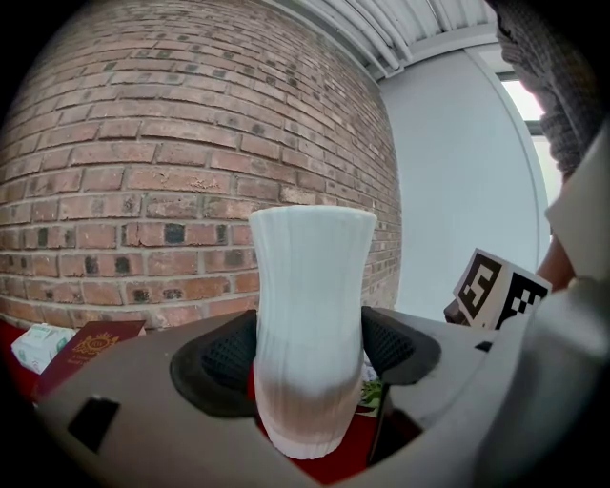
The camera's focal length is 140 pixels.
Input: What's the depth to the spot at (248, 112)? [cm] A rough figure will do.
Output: 30 centimetres.
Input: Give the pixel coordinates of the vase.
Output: (309, 285)
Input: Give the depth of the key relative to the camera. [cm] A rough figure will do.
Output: No key visible.
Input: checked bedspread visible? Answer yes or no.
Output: No.
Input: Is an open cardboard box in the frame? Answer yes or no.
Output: No.
